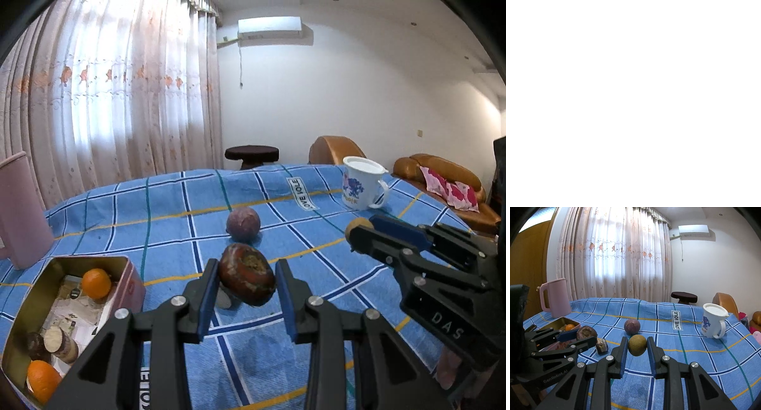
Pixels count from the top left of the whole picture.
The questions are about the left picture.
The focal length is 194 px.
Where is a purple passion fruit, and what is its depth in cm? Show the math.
Position in the image: (243, 224)
Opposite edges: (226, 221), (260, 227)
Apparent span = √((260 - 226)² + (227 - 221)²) = 35 px
Actual span ≈ 4.9 cm
Depth = focal length · actual span / apparent span = 194 · 4.9 / 35 = 27.2 cm
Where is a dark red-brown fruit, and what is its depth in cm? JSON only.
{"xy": [247, 279], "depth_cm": 10.3}
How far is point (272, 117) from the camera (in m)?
2.236
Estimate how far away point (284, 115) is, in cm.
219.3
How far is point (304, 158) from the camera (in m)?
2.384
